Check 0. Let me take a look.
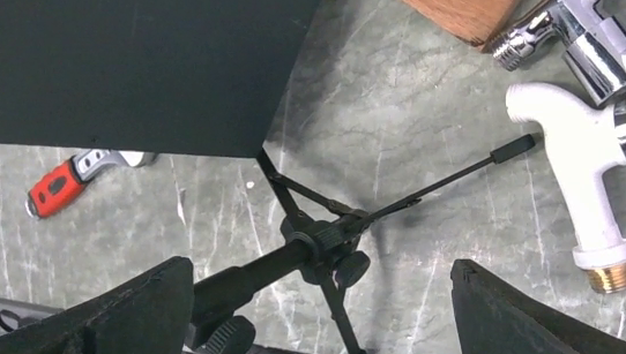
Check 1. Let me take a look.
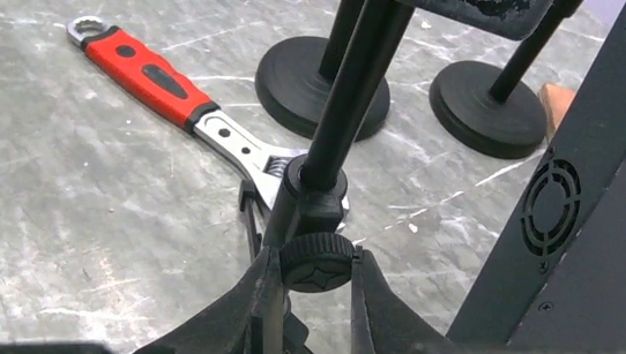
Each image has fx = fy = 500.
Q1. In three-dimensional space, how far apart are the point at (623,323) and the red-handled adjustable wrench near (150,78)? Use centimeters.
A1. about 31.6 cm

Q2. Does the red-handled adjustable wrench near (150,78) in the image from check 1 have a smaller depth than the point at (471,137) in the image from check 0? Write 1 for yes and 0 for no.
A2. 0

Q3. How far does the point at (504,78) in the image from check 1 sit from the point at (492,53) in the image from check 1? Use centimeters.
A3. about 11.1 cm

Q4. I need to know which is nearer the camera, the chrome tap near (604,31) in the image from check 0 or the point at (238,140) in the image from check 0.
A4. the chrome tap near (604,31) in the image from check 0

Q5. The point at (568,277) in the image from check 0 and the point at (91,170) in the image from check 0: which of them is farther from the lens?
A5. the point at (91,170) in the image from check 0

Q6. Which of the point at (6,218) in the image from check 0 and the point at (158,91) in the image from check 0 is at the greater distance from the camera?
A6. the point at (6,218) in the image from check 0

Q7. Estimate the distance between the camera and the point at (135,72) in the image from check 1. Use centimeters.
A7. about 36.0 cm

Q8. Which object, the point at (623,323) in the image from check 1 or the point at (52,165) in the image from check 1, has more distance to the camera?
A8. the point at (52,165) in the image from check 1

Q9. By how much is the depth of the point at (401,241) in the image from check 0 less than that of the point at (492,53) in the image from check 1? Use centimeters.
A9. 20.3 cm

